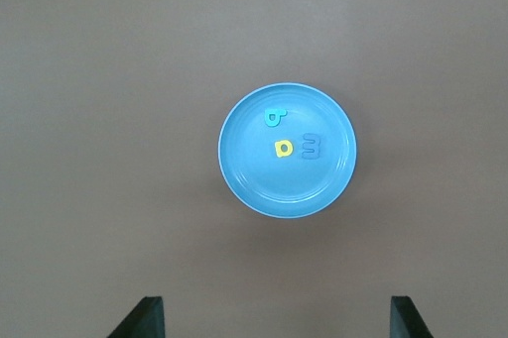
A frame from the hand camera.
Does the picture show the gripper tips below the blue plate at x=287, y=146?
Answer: yes
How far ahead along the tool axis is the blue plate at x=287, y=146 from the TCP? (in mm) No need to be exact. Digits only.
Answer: 407
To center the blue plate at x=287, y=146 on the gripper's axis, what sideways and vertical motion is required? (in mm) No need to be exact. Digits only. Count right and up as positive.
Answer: -13, 47
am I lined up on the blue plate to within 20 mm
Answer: no
